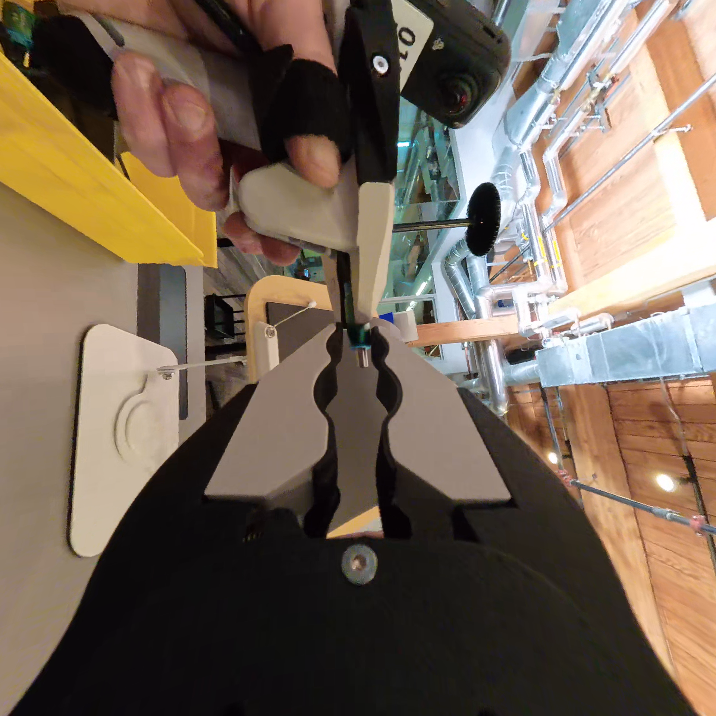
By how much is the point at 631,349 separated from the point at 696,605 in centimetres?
222.6

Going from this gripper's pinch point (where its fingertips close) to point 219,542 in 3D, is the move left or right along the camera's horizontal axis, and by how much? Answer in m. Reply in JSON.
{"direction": "left", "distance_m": 0.026}

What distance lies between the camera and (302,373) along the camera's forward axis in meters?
0.10

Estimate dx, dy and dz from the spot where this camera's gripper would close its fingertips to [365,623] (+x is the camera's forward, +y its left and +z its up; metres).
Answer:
(-0.109, -0.001, -0.053)

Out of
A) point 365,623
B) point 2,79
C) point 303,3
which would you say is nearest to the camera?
point 365,623

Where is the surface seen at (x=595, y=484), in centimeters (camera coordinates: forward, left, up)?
(269.6, -213.3, -113.6)

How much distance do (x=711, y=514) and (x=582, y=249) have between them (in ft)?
7.77

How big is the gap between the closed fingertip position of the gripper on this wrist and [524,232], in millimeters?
3828

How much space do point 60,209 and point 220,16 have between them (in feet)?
0.88

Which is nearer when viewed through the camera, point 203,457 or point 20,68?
point 203,457

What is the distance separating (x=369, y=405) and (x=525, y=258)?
3797 millimetres

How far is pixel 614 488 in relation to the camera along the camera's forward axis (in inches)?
105.95

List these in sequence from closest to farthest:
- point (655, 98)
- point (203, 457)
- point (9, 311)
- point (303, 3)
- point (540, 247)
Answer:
point (203, 457)
point (303, 3)
point (9, 311)
point (655, 98)
point (540, 247)

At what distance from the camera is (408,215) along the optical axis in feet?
13.28

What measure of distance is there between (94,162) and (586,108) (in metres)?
3.43

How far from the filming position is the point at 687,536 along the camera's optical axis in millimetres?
2275

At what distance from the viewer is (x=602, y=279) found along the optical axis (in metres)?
2.15

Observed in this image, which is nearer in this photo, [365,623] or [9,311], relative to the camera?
[365,623]

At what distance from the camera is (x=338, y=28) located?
4.49 inches

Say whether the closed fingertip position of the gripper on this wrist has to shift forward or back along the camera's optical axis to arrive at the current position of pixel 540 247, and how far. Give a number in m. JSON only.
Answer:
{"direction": "forward", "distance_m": 2.567}

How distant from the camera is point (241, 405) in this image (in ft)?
0.28

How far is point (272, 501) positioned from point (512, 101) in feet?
15.29

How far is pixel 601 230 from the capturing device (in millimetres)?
2767

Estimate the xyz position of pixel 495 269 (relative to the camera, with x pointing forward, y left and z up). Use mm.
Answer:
(3967, -1820, 1170)

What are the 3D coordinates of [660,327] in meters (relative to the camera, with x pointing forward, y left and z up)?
(1.530, -1.543, 0.155)

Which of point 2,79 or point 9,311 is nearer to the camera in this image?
point 2,79

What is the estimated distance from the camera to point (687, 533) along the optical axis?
89.51 inches
